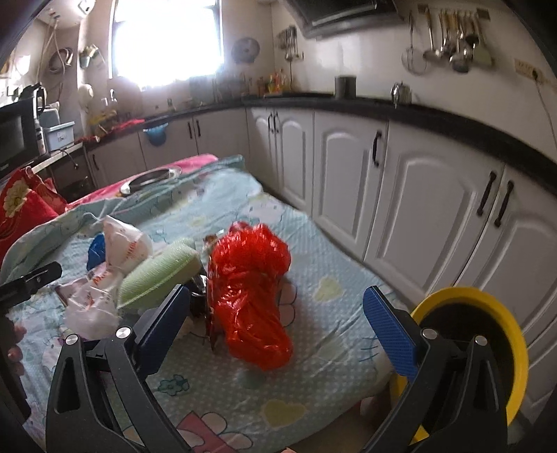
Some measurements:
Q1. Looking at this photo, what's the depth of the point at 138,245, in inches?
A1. 8.2in

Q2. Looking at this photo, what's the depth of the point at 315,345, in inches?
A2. 6.6in

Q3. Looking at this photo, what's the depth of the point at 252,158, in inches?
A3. 65.5in

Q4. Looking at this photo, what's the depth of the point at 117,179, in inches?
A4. 48.3in

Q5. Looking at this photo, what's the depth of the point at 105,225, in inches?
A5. 7.8in

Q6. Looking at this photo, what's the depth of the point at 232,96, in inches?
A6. 68.7in

